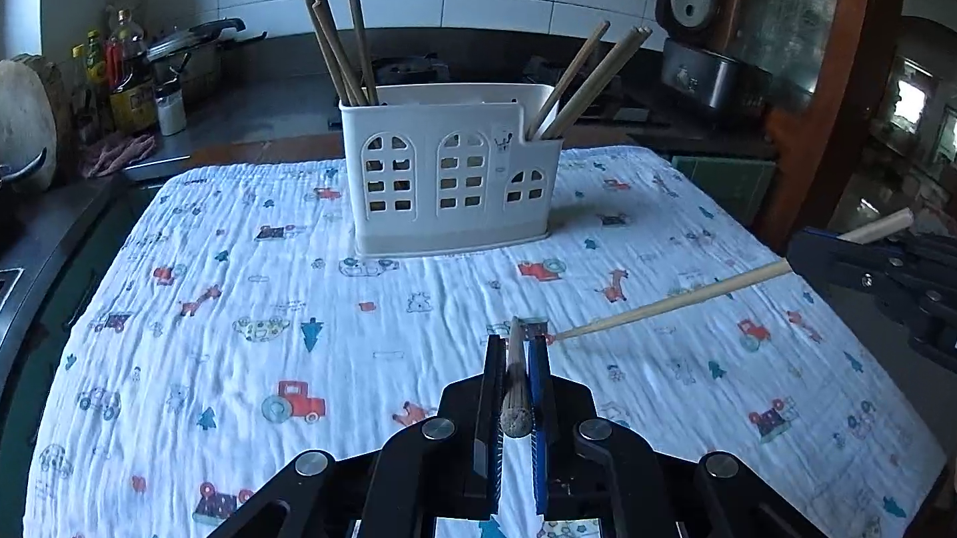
If I add a logo on one half, which half makes it overlap the part of the patterned cloth located at 234,341, right or left? Answer in JSON. -> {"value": "left"}
With x growing to the right, is centre_x minus the patterned cloth located at 234,341's x less than zero? Answer in JSON. -> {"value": "no"}
